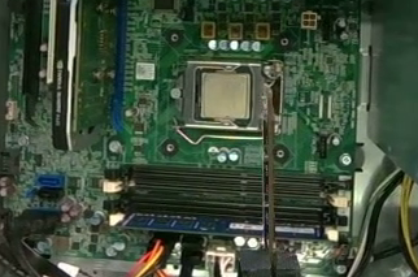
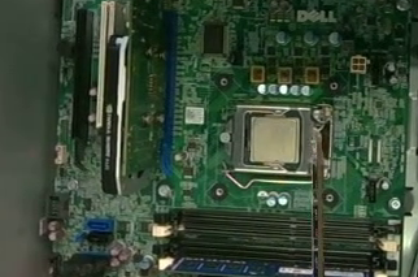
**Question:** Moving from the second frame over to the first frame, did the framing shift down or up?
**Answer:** down

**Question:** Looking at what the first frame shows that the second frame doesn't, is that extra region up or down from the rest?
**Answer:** down

